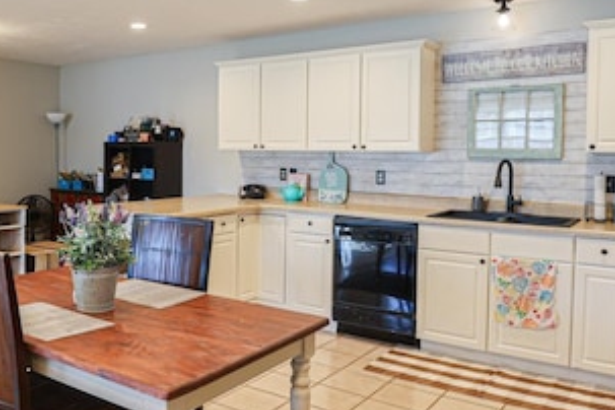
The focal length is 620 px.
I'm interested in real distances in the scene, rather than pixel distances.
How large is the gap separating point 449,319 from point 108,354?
2914 millimetres

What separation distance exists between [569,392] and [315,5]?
2.82 m

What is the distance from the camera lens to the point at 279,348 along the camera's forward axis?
214 centimetres

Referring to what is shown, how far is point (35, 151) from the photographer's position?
6.59 meters

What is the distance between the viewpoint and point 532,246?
4.06 meters

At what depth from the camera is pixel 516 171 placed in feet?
15.3

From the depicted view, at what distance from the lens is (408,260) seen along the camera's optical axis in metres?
4.38

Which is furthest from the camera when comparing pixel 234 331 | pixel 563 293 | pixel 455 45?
pixel 455 45

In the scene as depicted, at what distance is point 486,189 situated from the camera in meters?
4.77

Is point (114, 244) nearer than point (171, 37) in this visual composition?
Yes

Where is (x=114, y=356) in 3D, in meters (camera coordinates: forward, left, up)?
(1.85, 0.60, -0.47)

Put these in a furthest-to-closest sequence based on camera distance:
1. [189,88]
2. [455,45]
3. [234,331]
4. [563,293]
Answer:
[189,88], [455,45], [563,293], [234,331]

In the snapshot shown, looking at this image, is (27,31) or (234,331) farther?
(27,31)

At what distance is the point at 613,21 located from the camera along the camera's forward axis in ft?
13.1

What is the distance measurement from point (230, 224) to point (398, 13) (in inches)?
78.3

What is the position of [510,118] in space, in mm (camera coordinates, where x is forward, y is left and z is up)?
(4635, -1351, 608)

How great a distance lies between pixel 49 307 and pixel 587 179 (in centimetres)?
355

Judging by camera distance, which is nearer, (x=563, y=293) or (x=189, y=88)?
(x=563, y=293)

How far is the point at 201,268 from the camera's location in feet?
9.20

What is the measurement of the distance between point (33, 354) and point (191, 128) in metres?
4.20

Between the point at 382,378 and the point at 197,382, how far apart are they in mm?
2347

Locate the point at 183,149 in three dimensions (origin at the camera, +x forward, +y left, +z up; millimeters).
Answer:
(5982, 1236, 551)

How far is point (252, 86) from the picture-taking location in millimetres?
5201
